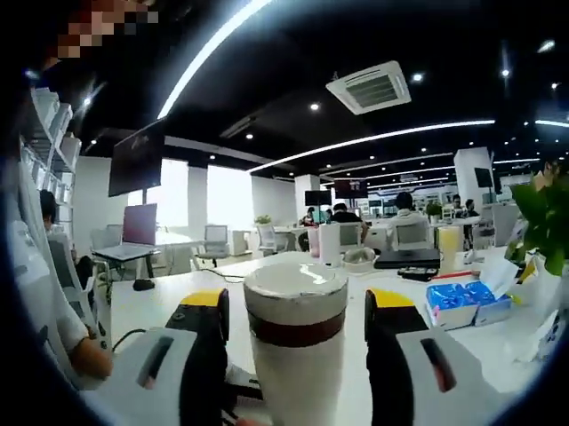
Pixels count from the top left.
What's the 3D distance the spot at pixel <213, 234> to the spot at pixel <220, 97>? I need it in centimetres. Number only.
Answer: 238.0
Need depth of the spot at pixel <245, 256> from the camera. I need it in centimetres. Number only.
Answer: 440.7
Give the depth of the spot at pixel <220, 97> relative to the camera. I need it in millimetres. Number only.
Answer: 2524
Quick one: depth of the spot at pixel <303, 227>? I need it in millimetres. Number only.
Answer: 4093
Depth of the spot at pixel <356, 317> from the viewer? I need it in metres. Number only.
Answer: 0.387
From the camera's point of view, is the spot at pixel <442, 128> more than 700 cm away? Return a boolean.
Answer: false
